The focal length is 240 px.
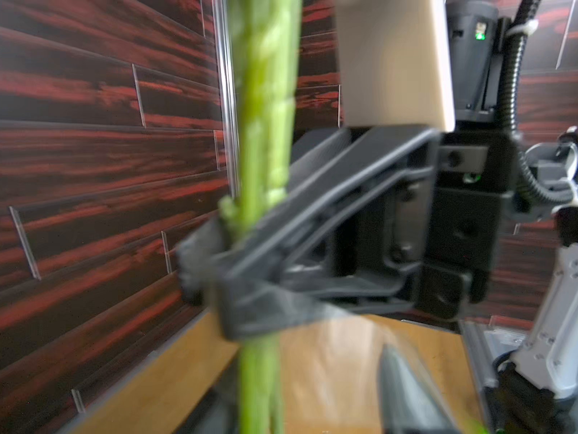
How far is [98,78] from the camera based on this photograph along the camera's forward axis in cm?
46.0

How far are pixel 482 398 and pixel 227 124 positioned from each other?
87.7 centimetres

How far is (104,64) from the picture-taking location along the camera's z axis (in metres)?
0.465

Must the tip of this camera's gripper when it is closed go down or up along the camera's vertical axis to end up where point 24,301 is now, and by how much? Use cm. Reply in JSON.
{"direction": "down", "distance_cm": 6.8}

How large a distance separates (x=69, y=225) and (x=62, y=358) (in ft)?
0.717

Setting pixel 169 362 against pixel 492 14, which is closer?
pixel 492 14

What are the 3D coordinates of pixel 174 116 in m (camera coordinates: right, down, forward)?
(-0.264, -0.219, 0.599)

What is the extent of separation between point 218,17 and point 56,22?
38.1cm

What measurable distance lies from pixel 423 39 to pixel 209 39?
73.5 centimetres

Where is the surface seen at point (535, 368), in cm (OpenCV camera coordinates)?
(37.0, 21.2, 32.6)

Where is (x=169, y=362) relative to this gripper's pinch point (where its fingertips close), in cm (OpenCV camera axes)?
(-28.1, 26.2, 49.0)

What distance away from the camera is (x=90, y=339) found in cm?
49.6

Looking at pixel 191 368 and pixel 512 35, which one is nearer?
pixel 512 35

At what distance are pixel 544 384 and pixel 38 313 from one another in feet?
2.562

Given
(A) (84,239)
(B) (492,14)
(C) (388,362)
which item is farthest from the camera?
(A) (84,239)

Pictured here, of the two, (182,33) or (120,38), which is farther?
(182,33)

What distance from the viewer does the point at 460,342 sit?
57.6 cm

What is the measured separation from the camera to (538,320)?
33.3cm

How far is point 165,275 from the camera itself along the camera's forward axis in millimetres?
626

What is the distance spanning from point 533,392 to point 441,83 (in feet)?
1.580

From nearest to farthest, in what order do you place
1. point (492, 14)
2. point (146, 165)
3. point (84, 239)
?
point (492, 14), point (84, 239), point (146, 165)

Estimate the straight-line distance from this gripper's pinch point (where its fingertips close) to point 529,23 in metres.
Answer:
0.201

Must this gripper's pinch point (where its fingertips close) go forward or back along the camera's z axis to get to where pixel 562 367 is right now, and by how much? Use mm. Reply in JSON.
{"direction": "forward", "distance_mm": 210}

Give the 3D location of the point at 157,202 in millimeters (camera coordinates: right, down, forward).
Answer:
(-296, -30, 584)

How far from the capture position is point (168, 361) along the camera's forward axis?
0.585 metres

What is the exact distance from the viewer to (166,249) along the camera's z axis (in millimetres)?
620

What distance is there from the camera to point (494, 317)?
1.933 ft
